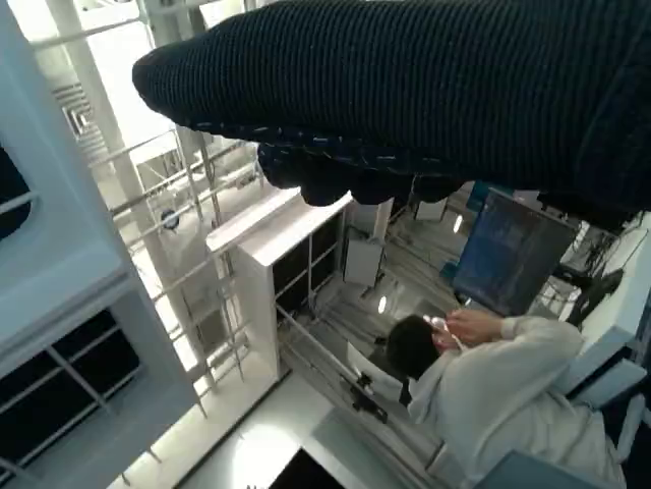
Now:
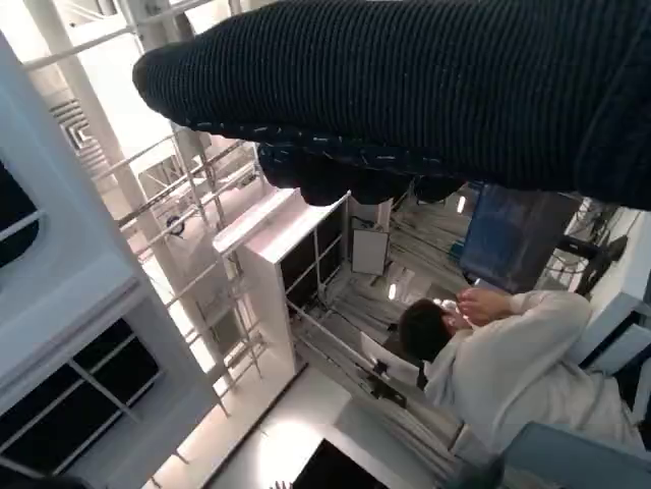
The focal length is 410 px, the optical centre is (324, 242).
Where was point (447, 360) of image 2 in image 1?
[433, 379]
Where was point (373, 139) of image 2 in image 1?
on the gripper
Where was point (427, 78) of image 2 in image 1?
on the gripper
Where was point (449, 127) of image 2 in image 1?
on the gripper
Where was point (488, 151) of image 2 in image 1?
on the gripper
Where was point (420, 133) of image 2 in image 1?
on the gripper
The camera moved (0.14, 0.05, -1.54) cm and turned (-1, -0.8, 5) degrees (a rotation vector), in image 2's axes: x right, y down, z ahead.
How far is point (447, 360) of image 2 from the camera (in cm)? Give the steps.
Match in image 1: (433, 379)
Lens distortion: small
Corrected for the turn = (433, 379) rotated by (1, 0.8, -5) degrees = (450, 361)
Parallax in x = 450 - 447 = 3 px, too small to triangulate
Depth ≈ 116.8 cm
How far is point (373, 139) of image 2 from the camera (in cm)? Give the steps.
Match in image 1: it moves with the camera, so can't triangulate
Depth ≈ 7.2 cm
